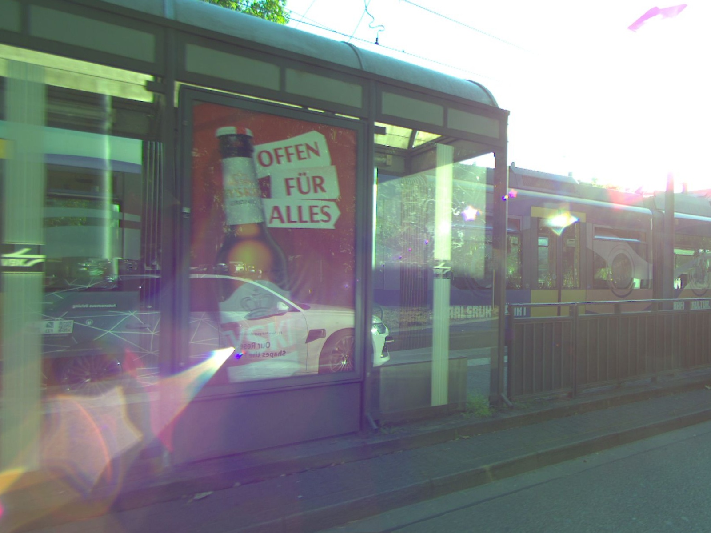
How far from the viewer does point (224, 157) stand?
2801 mm

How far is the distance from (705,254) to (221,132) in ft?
40.4

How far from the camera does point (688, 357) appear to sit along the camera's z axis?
5.37 meters

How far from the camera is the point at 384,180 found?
6.41m

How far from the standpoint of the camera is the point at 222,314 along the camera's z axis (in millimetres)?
2801

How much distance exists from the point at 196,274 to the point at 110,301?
9.12 feet

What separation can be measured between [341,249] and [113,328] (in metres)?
3.18

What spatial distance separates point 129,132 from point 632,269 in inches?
376

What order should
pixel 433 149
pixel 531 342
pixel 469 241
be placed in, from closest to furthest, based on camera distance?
pixel 433 149 → pixel 531 342 → pixel 469 241

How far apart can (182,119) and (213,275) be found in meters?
0.92

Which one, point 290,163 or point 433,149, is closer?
point 290,163

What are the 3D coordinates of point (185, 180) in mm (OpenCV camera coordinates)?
(-1032, -503, 2697)

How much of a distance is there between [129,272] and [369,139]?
10.8 feet

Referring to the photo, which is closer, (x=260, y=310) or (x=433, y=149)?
(x=260, y=310)

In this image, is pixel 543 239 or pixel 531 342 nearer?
pixel 531 342

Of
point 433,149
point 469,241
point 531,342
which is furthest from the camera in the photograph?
point 469,241

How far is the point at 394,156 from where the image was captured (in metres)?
5.25

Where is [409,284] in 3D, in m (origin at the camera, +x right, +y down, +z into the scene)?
(0.82, 0.27, 6.59)

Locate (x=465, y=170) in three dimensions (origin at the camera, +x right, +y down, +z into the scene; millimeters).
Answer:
(1859, -1559, 7318)

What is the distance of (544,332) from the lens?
167 inches

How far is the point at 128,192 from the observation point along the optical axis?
5.01 metres

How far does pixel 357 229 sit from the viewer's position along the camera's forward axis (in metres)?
3.24

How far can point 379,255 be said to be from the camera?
645cm
